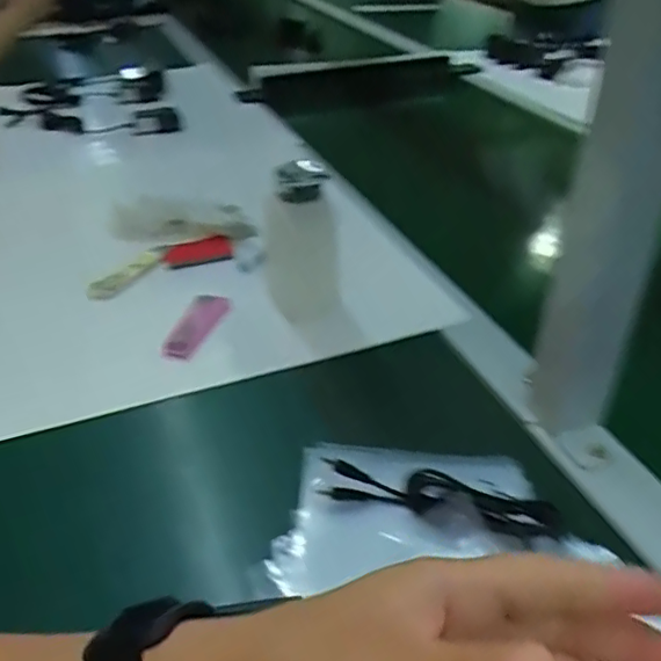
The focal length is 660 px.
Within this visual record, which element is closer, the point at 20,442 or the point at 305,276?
the point at 20,442

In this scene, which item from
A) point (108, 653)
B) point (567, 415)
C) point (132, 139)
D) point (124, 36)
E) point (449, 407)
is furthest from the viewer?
point (124, 36)

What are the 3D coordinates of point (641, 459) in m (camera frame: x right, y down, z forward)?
(0.230, 0.096, 0.488)

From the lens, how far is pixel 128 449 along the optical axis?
49.2cm

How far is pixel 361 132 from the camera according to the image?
1.27 meters

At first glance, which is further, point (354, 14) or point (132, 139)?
point (354, 14)

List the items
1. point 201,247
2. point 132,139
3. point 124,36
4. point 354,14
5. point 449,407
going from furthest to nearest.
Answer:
point 354,14 → point 124,36 → point 132,139 → point 201,247 → point 449,407

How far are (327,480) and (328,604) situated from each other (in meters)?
0.23

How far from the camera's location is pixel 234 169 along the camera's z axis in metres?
1.15

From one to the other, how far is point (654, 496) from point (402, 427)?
19.6 centimetres

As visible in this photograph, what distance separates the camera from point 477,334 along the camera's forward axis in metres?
0.58

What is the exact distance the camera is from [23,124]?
3.366 ft

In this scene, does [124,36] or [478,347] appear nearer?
[478,347]

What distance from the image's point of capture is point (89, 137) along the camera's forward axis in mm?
959

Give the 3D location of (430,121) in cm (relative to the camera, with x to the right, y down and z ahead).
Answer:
(21.0, -43.8, 138.1)

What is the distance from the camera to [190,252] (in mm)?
697

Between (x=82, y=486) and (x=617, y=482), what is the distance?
1.300ft

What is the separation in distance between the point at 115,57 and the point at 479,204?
0.93 metres

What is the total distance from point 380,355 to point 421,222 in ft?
3.63

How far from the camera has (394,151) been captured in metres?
1.36

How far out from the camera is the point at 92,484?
1.615 ft

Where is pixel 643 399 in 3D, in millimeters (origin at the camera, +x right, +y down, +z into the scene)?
(223, 49, 472)

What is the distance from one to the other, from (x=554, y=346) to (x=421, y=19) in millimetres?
1910
